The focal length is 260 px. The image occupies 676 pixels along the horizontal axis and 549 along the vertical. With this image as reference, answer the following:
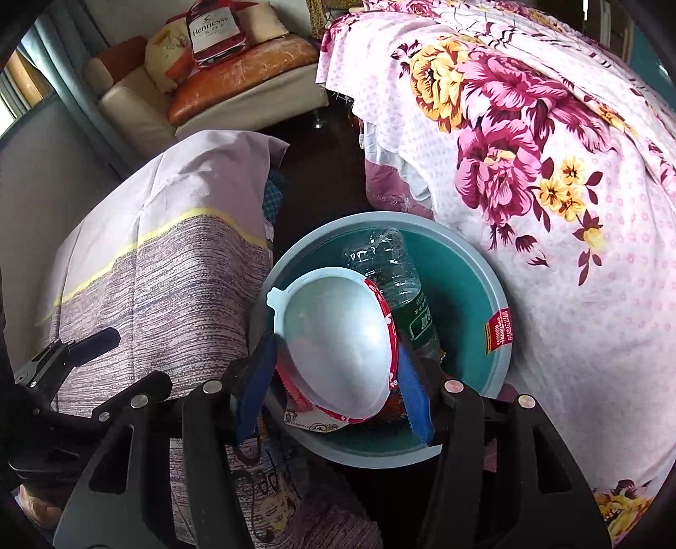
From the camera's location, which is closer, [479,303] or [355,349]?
[355,349]

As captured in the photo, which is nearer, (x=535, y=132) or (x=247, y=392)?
(x=247, y=392)

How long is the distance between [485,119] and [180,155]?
398mm

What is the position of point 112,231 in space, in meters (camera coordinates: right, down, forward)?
(-0.338, -0.063, 0.285)

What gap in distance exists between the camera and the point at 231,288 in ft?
0.744

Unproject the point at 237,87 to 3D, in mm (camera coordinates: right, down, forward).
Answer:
(-362, -695, 741)

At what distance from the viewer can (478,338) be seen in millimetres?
232

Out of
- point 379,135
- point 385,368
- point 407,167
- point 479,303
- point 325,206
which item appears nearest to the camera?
point 385,368

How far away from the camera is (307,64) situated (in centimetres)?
75.4

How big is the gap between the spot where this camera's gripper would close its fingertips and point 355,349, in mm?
17

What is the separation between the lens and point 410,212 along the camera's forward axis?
513 millimetres

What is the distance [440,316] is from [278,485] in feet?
0.843

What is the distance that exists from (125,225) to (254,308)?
0.800 feet

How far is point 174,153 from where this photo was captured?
1.074 ft

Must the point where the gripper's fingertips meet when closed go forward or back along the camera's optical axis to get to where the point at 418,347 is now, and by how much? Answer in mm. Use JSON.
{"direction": "forward", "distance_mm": 118}

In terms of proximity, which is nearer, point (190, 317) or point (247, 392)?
point (247, 392)

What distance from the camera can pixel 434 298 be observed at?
0.295m

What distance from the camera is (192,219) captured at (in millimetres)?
238

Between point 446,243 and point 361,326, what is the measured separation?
0.540 ft

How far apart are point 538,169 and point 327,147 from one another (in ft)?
3.354

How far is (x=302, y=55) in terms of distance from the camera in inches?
28.52

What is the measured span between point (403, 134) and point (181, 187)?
1.026 ft

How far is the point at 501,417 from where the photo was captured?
6.1cm

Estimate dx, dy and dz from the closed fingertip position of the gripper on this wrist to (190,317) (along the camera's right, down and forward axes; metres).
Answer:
(-0.118, 0.000, 0.058)

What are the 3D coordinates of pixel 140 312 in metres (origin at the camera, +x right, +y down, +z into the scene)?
(-0.192, 0.039, 0.205)

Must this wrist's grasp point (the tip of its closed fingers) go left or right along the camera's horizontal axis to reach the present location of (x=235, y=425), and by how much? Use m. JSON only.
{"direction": "left", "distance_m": 0.029}

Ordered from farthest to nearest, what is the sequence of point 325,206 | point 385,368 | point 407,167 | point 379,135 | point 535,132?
point 325,206 → point 407,167 → point 379,135 → point 535,132 → point 385,368
